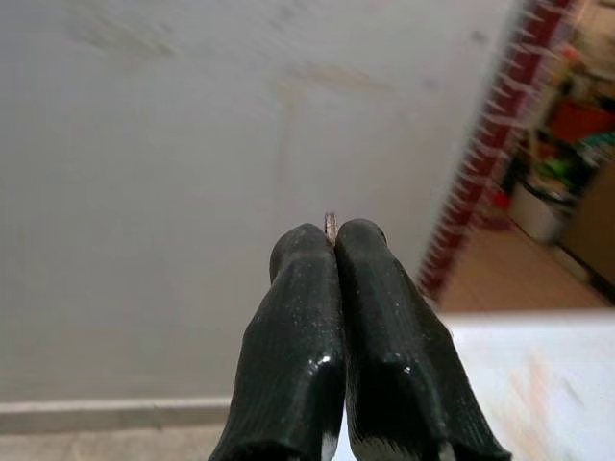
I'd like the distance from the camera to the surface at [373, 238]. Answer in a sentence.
The depth of the surface at [373, 238] is 3.4 inches.
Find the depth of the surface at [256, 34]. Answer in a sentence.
In this image, the depth of the surface at [256, 34] is roughly 20.5 inches.
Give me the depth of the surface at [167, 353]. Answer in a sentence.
The z-distance from the camera to the surface at [167, 353] is 31.7 inches.
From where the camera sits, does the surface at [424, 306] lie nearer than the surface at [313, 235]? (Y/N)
Y
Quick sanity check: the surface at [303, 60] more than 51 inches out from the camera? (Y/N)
N
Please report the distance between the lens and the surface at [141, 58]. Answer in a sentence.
The depth of the surface at [141, 58] is 20.5 inches.
